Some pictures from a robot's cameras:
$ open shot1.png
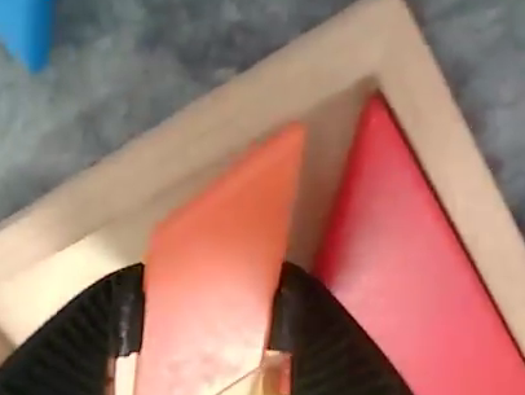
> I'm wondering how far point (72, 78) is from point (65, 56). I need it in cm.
0.5
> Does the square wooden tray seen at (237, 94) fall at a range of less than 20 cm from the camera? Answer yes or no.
yes
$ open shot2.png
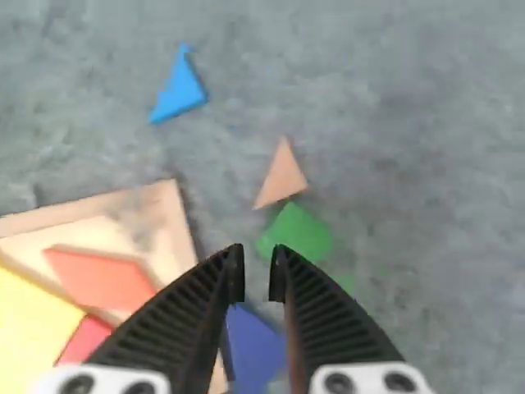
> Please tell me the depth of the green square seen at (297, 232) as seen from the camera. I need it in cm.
22.1
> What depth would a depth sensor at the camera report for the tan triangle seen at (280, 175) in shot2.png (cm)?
22.3
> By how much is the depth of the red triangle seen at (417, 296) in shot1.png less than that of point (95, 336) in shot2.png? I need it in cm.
6.9
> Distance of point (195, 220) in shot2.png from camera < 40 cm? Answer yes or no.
yes
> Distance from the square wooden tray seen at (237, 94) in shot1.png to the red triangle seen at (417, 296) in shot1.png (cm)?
6.0
